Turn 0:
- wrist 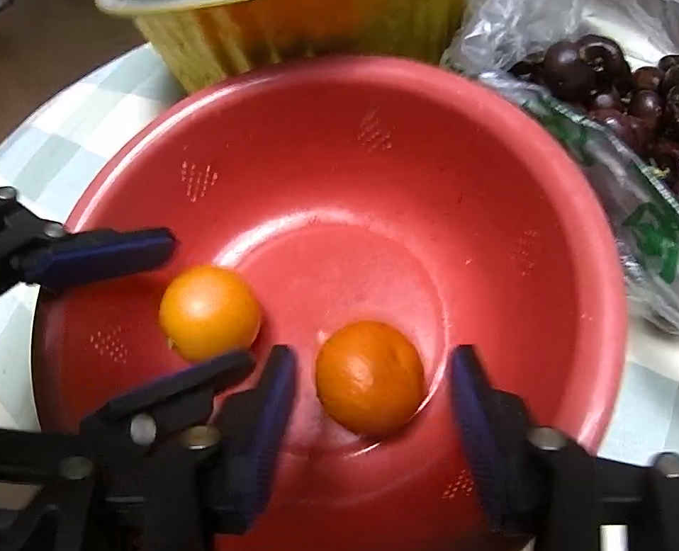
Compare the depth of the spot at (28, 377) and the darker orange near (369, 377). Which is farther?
The spot at (28, 377).
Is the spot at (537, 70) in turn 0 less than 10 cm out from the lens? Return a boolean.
False
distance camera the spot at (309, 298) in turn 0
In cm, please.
Around 18.1 cm.
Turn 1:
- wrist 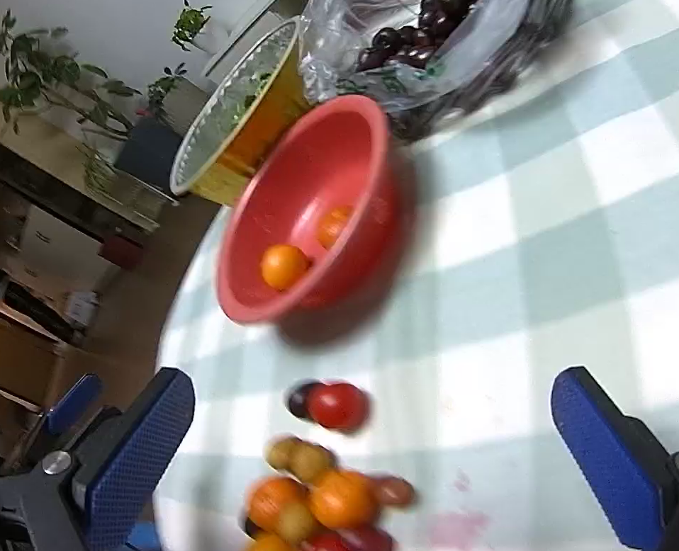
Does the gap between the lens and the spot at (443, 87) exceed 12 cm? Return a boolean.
True
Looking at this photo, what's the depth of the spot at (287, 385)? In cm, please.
Around 32.8 cm.
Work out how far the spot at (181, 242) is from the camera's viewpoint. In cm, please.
Around 243.9 cm.
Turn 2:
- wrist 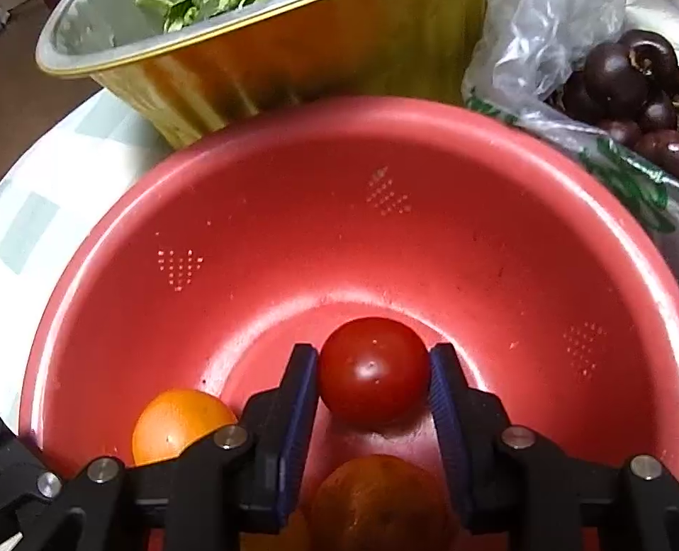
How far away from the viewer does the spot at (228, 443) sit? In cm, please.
Around 8.2 cm.
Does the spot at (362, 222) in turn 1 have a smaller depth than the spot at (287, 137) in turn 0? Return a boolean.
False
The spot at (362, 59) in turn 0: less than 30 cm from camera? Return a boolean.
True
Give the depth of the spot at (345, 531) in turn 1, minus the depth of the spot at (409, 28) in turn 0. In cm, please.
3.6 cm.
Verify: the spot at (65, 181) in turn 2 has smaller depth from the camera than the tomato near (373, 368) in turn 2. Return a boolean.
False
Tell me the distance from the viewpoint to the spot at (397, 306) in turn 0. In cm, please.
Around 17.3 cm.
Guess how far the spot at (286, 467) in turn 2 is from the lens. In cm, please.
Around 8.1 cm.
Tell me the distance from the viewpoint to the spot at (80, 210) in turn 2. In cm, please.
Around 23.0 cm.
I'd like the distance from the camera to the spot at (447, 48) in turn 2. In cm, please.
Around 13.9 cm.
